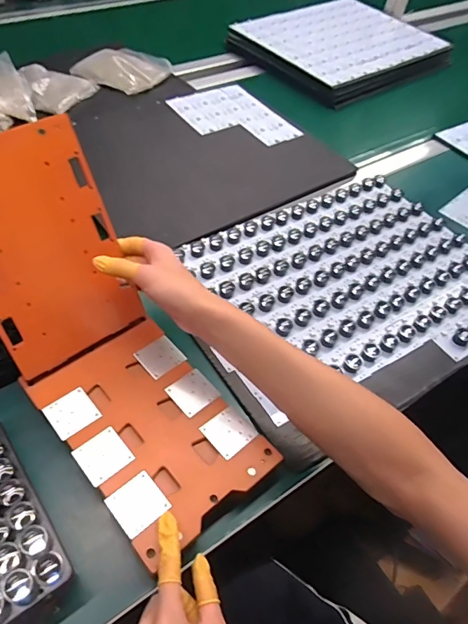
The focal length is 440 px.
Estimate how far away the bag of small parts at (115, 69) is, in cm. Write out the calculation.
Endpoints: (70, 68), (172, 71)
True span ≈ 22.6 cm
Span in pixels = sqrt((172 - 70)^2 + (71 - 68)^2) = 102 px
Depth = focal length * true span / span in pixels = 440 * 22.6 / 102 = 97.5 cm
